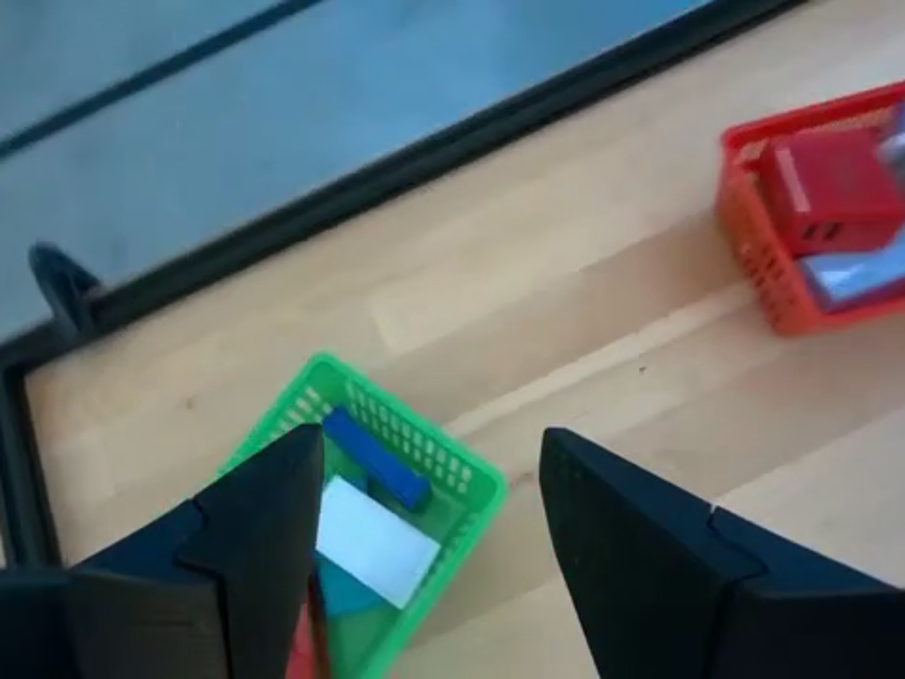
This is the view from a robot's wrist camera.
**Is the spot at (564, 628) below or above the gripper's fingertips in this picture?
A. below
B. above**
A.

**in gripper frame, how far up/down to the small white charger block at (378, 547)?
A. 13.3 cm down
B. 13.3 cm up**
A.

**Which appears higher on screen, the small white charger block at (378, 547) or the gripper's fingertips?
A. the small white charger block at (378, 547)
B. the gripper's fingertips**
B.

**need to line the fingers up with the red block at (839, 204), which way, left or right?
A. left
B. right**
B.

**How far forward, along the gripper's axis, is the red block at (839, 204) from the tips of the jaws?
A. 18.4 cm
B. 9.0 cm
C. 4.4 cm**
A.

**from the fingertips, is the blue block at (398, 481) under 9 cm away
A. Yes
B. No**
B.

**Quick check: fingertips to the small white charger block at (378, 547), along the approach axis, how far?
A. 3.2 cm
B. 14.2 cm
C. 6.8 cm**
B.

